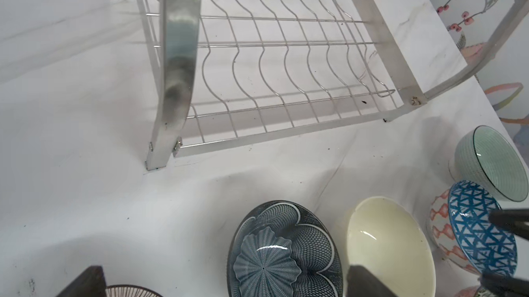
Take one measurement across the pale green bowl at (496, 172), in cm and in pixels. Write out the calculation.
Physical size ≈ 12.3 cm
Edges: (459, 142), (528, 184)
Size in pixels = sqrt((528 - 459)^2 + (184 - 142)^2) = 81 px
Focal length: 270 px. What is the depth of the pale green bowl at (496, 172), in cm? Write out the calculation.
Distance = focal length * physical size / size in pixels = 270 * 12.3 / 81 = 41.0 cm
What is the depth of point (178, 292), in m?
0.25
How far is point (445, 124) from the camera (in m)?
0.49
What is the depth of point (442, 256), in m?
0.38
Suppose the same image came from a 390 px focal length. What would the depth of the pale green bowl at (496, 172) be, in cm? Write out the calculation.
Distance = focal length * physical size / size in pixels = 390 * 12.3 / 81 = 59.2 cm
